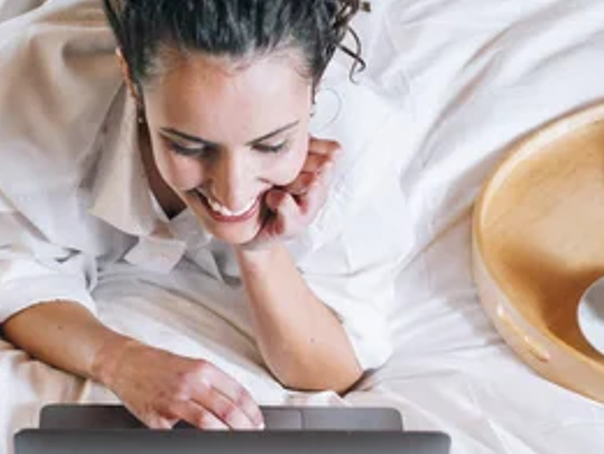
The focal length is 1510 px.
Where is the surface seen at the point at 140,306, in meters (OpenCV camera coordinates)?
(-0.17, 0.08, 1.61)

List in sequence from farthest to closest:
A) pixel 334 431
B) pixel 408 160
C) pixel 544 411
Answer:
1. pixel 408 160
2. pixel 544 411
3. pixel 334 431

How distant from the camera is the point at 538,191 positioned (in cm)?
169

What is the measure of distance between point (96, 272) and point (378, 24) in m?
0.46

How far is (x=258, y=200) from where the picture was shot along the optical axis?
4.63 feet

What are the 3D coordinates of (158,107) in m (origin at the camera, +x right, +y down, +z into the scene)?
(-0.12, -0.10, 1.32)

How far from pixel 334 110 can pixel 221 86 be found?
28 centimetres

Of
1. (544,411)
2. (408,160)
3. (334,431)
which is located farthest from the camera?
(408,160)

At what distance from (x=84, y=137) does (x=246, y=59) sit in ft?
1.06

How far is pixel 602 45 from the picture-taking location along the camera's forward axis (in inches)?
72.3

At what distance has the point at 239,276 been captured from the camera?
1.63 metres

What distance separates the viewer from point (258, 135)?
131cm

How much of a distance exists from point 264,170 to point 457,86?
50 centimetres

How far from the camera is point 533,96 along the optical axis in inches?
69.7

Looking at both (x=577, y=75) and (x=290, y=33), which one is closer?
(x=290, y=33)

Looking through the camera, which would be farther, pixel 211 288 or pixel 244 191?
pixel 211 288

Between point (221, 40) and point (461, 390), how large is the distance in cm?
43

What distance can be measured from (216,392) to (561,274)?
17.5 inches

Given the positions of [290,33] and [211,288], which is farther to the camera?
[211,288]

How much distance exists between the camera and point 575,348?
1.49 m

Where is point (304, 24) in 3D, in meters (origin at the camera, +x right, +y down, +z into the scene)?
(0.00, -0.17, 1.30)

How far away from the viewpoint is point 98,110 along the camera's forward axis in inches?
60.7

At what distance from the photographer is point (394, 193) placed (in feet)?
5.14
